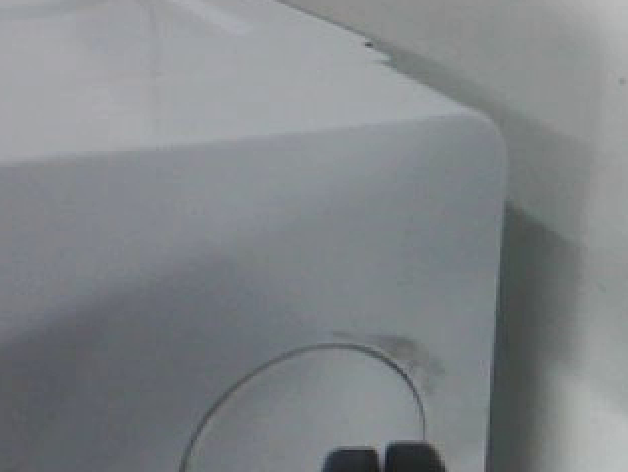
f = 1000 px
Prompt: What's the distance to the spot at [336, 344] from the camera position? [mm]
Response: 126 mm.

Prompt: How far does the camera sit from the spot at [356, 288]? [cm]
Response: 12.5 cm.

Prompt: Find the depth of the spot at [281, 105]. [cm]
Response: 12.9 cm.

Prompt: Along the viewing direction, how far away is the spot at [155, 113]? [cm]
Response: 12.4 cm.

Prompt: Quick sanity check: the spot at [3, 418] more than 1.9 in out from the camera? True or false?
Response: True.

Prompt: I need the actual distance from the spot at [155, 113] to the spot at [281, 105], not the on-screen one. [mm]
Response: 16 mm.

